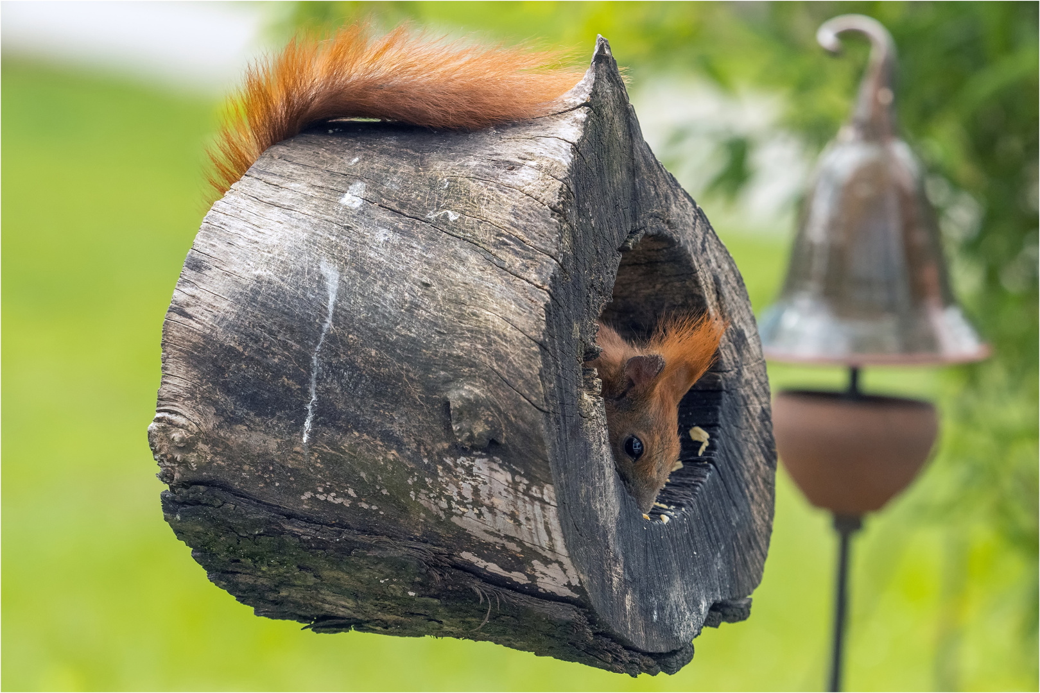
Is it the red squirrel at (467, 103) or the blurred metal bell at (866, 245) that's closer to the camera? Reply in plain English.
The red squirrel is closer to the camera.
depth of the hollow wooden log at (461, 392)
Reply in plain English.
The hollow wooden log at (461, 392) sits about 43.5 cm away.
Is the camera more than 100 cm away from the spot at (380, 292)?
no
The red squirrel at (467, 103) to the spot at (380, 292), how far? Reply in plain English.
7.9 cm
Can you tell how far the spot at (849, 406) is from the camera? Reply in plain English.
The depth is 77.1 cm.
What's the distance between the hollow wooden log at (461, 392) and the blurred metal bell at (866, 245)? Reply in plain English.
Around 40.5 cm.
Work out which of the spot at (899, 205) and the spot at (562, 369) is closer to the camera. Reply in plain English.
I'd say the spot at (562, 369).
